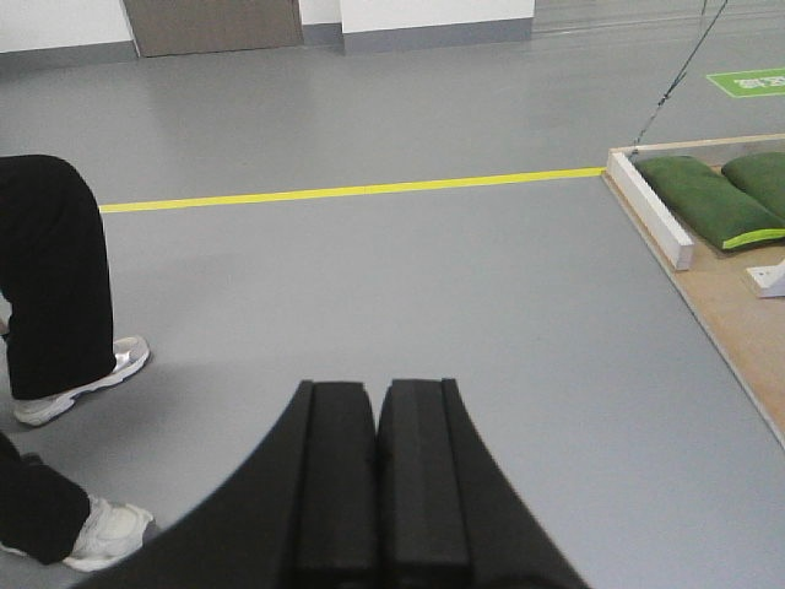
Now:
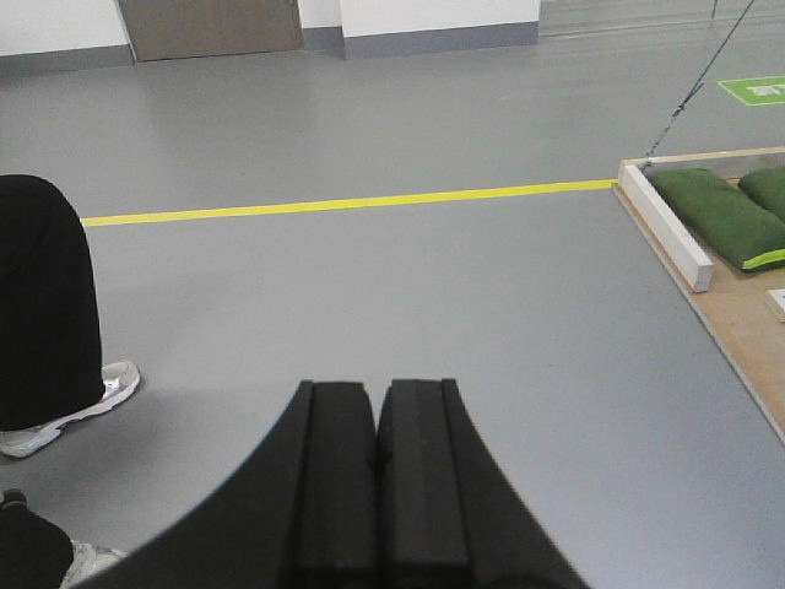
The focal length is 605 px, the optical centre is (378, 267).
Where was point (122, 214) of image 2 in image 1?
[128, 202]
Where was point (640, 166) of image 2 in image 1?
[628, 154]
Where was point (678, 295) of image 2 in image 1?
[662, 273]
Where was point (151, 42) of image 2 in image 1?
[155, 38]
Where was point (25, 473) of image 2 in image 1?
[40, 439]
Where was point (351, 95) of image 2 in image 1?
[350, 88]
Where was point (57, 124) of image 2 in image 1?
[63, 117]
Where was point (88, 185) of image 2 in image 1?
[96, 175]
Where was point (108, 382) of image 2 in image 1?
[119, 355]
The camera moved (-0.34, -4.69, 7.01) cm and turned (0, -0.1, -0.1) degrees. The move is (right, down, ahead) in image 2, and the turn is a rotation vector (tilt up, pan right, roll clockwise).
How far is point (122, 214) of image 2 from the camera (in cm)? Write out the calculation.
Same point in image 1: (128, 202)
Lens distortion: small
Without the rotation = (128, 202) rotated by (0, 0.1, 0.1) degrees = (129, 202)
Disparity in y = 202 - 214 = -12 px
Pixels from centre = 202 - 267 = -65 px
Depth = (focal length · move down - pixels from centre · move ahead) / disparity = (605 · (-4.69) - (-65) · 7.01) / (-12) = (-2837.45 - (-455.65)) / (-12) = -2381.8 / (-12) = 198.5 cm
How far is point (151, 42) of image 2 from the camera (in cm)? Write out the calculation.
Same point in image 1: (155, 38)
Lens distortion: small
Without the rotation = (155, 38) rotated by (0, 0.1, 0.1) degrees = (157, 38)
Disparity in x = 157 - 151 = 6 px, too small to triangulate
Estimated depth ≈ 328.6 cm
